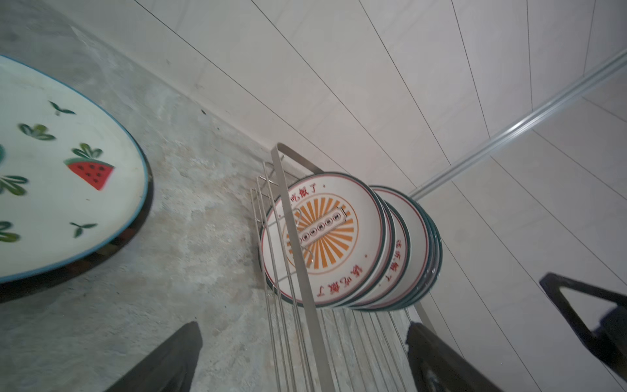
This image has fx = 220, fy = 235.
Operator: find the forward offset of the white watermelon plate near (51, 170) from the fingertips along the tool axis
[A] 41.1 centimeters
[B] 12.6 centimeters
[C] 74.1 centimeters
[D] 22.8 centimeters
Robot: B
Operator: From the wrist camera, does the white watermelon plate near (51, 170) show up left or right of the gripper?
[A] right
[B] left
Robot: B
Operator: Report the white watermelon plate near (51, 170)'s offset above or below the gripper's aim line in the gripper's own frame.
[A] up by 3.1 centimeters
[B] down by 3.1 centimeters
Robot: A
